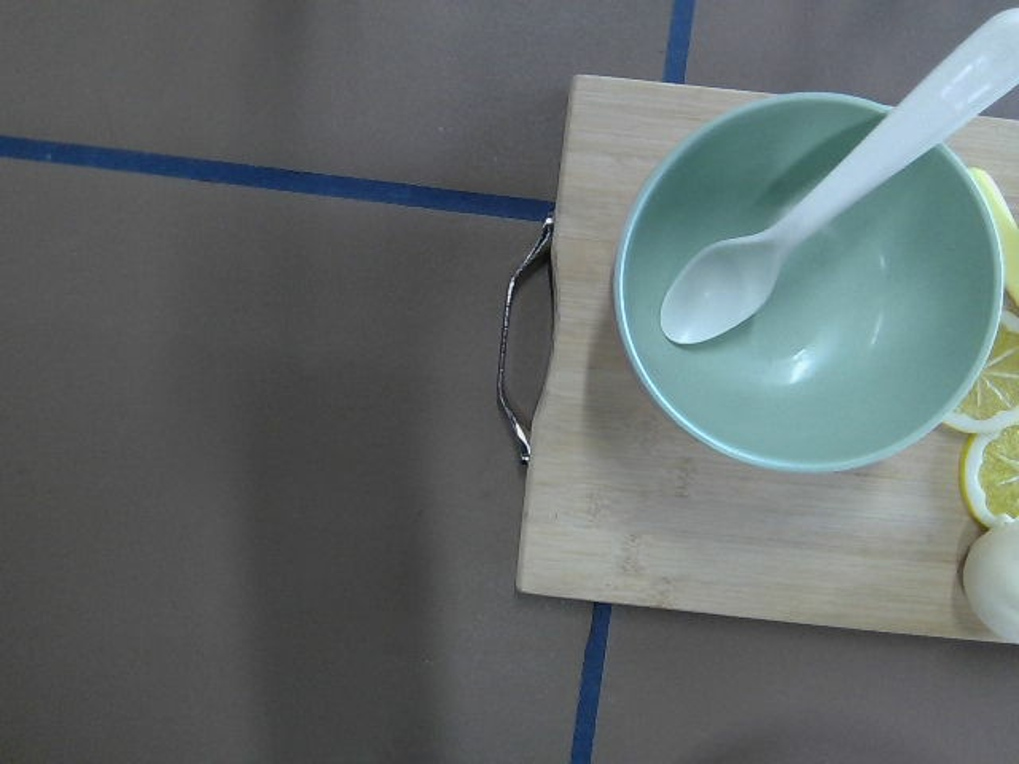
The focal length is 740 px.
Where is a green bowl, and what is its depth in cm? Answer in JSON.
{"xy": [868, 343], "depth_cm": 30.0}
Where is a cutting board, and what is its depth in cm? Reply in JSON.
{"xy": [639, 516], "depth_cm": 34.1}
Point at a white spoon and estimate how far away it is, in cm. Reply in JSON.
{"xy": [726, 282], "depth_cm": 29.9}
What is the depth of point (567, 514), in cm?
34.2
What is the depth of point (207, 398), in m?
0.356
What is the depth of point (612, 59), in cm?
34.5
